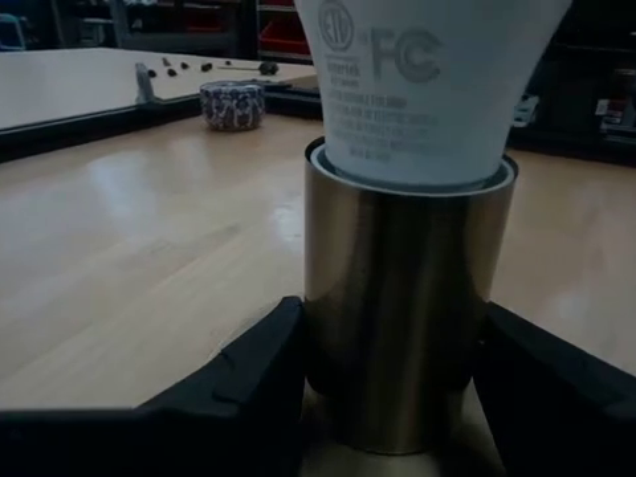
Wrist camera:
Is it the brass socket located at (406, 304) or point (551, 203) that's farther from the camera? Reply in plain English.
Answer: Point (551, 203), it's more distant.
checking depth order, point (631, 240) or point (110, 380) nearer the camera? Reply in plain English.
Answer: Going with point (110, 380).
Need to know if point (84, 215) is further from the camera than point (388, 329). Return a boolean.
Answer: True
How far away does point (188, 286) sit from the point where this was shot? Round it. Reply in plain English.
Answer: Around 18 cm.
